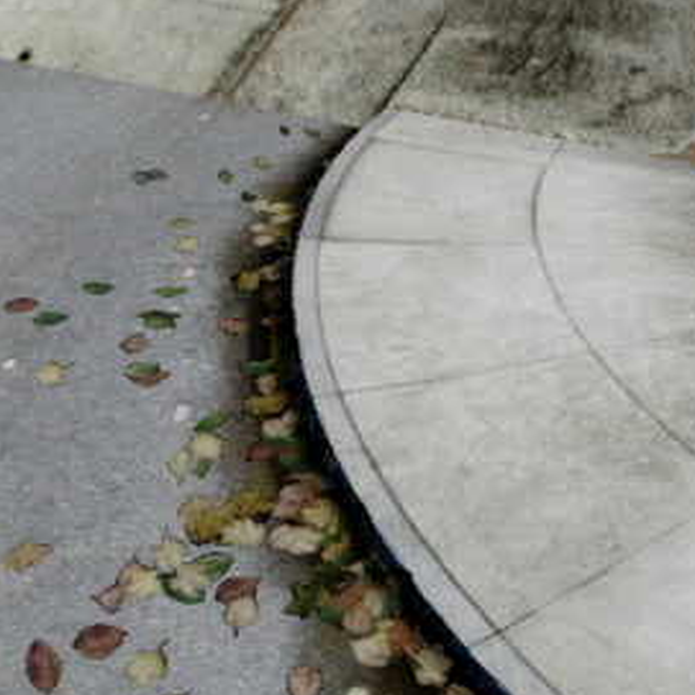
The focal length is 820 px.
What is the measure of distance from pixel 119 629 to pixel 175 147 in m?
4.62

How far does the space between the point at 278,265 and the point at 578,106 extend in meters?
2.90

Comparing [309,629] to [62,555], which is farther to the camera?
[62,555]

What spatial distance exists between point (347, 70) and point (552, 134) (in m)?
2.12

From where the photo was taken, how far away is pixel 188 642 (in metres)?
3.12

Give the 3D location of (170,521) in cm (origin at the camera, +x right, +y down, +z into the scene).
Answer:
(-78, 79, 365)

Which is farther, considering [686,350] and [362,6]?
[362,6]

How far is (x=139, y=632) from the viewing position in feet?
10.4

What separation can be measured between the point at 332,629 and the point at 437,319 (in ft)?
6.41

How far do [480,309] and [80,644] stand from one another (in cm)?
268

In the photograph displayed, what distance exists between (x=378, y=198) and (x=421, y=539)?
3006 millimetres

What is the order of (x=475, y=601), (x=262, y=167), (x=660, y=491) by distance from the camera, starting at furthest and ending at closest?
(x=262, y=167), (x=660, y=491), (x=475, y=601)

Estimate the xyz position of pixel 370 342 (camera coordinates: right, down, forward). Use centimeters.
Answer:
(13, 0, 437)

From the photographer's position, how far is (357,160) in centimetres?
619

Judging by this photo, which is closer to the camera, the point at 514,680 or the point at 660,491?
the point at 514,680

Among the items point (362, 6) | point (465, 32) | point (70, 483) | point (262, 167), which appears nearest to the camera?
point (70, 483)

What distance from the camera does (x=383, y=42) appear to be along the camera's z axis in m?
7.85

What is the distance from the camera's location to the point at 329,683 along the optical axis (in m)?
2.93

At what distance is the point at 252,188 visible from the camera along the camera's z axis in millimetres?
6323

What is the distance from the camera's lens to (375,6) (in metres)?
8.20

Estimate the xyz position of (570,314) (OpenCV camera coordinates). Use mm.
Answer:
(1236, -163, 4524)

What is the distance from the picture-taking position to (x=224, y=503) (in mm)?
3724

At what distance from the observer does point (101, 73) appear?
8.28 meters
